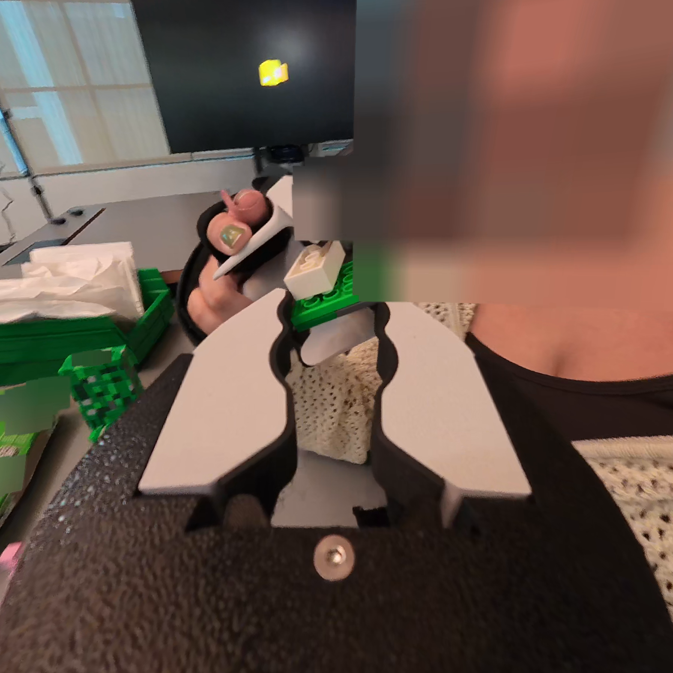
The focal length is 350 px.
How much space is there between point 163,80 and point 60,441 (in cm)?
259.9

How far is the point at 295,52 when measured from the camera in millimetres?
2332

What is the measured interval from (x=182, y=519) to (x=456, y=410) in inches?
2.29

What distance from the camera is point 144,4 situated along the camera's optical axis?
1963 millimetres

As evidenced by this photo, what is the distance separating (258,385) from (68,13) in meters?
4.492

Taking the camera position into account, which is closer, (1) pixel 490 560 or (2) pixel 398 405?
(1) pixel 490 560

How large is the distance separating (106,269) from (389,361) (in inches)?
29.11

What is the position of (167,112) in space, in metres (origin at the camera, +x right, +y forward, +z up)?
(-1.154, 2.266, 1.534)

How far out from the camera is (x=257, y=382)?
0.085m

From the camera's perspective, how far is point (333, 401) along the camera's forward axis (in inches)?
13.43

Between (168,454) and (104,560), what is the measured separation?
0.019 m

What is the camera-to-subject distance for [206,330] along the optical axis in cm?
22.0

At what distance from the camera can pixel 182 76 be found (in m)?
2.193

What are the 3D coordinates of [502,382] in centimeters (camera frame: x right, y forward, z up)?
(4.1, 8.7, -1.1)

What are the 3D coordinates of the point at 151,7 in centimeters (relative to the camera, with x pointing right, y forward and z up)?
(-112.6, 198.0, 200.5)

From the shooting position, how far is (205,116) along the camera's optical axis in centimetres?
234.5

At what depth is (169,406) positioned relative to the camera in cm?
7.8

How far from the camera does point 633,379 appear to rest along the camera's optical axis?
0.237 m

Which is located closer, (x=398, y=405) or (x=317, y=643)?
(x=317, y=643)

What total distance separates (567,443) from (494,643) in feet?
0.141
